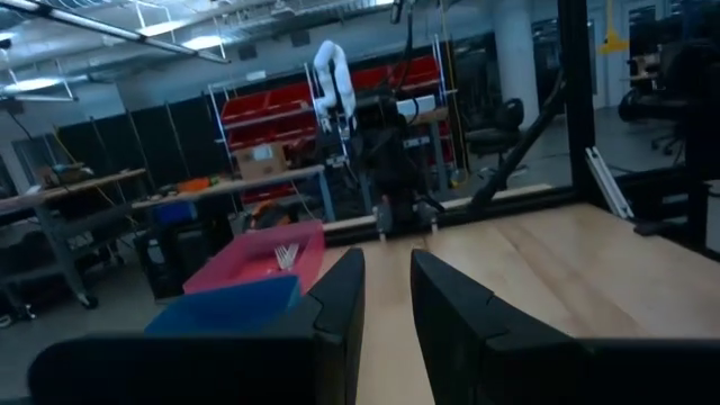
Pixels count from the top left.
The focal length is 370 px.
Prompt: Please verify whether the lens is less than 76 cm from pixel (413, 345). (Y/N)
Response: Y

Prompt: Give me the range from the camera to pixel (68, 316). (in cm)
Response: Along the camera's viewing axis, pixel (68, 316) is 307.8 cm out.

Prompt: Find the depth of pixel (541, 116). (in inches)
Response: The z-distance from the camera to pixel (541, 116) is 27.4 in.

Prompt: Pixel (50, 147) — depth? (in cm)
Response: The distance between the lens and pixel (50, 147) is 430.7 cm.

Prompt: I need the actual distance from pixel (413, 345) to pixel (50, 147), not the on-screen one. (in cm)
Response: Pixel (50, 147) lies at a distance from pixel (413, 345) of about 550.9 cm.

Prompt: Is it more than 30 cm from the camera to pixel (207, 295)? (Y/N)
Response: Y

